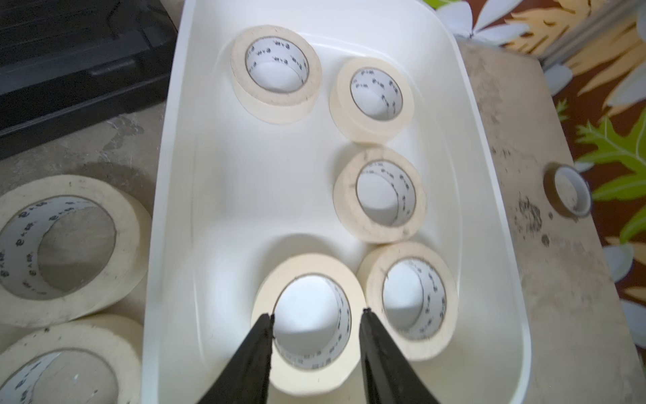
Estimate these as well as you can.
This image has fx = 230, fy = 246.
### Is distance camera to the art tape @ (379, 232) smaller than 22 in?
Yes

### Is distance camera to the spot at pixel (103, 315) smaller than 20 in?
Yes

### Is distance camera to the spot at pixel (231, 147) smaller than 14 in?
Yes

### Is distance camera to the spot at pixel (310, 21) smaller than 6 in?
No

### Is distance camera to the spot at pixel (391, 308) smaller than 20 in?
Yes

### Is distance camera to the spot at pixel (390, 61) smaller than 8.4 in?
No

